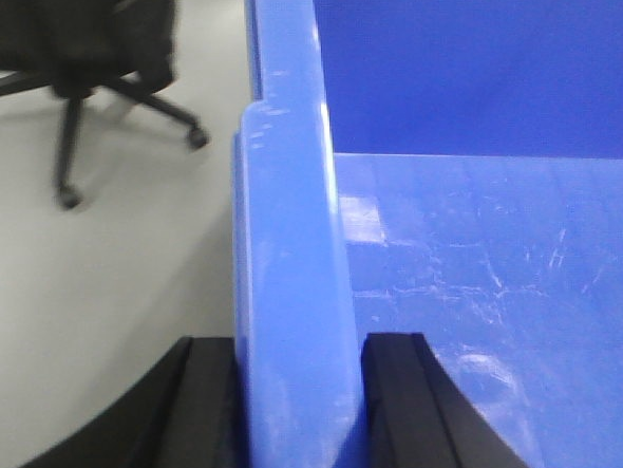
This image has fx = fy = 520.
- nearest to cam (the spot at pixel (x=4, y=378)|the bin near (x=283, y=175)): the bin near (x=283, y=175)
- sensor-to-spot at pixel (x=499, y=285) distance: 30.7 centimetres
- camera depth of the spot at pixel (x=540, y=427): 28.0 centimetres
- real distance the bin near (x=283, y=175) to the spot at pixel (x=499, y=285): 23.3 centimetres
- depth to the spot at pixel (x=223, y=391): 9.0 centimetres
- sensor-to-spot at pixel (x=42, y=309) distance: 116.8 centimetres
- the spot at pixel (x=465, y=224)–the spot at pixel (x=42, y=309) distance: 111.2 centimetres
